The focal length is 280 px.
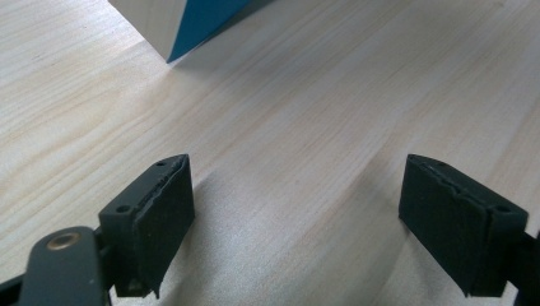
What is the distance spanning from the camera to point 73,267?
0.049 meters

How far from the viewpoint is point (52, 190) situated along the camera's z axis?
0.109m

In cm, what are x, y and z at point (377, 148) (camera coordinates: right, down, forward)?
(4.6, -0.2, 11.9)

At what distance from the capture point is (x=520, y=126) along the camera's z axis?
4.95 inches

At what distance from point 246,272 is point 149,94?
0.093 metres

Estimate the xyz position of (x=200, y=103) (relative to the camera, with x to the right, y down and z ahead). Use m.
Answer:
(-0.033, -0.023, 0.130)

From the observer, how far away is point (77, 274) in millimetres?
47

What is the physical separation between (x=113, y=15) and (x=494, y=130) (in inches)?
8.24

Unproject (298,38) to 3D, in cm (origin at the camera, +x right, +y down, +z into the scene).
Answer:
(1.6, -6.3, 15.3)

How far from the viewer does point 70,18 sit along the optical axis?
159mm

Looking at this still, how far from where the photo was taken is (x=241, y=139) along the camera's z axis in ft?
0.398

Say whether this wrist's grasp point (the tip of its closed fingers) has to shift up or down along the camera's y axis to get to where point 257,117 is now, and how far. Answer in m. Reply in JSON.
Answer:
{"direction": "up", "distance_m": 0.024}

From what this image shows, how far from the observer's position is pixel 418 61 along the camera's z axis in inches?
5.72

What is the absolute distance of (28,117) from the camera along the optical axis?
12.5 cm

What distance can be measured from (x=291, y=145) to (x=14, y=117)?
0.126m

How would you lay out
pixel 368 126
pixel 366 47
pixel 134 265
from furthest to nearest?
pixel 366 47 → pixel 368 126 → pixel 134 265

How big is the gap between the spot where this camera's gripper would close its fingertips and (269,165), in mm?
10

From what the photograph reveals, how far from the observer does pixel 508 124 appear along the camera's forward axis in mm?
126

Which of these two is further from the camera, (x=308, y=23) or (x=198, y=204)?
(x=308, y=23)

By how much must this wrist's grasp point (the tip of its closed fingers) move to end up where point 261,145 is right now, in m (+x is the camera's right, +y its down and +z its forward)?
(-0.013, -0.011, 0.006)

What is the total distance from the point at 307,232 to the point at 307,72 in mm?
81

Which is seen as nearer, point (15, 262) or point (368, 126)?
point (15, 262)

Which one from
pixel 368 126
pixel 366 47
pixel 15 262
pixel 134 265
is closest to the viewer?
pixel 134 265

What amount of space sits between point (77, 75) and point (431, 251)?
168 millimetres

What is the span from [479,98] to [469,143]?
1.14 inches

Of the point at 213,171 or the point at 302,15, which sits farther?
the point at 302,15

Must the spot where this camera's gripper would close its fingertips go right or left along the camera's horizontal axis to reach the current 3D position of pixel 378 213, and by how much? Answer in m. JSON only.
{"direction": "right", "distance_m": 0.032}
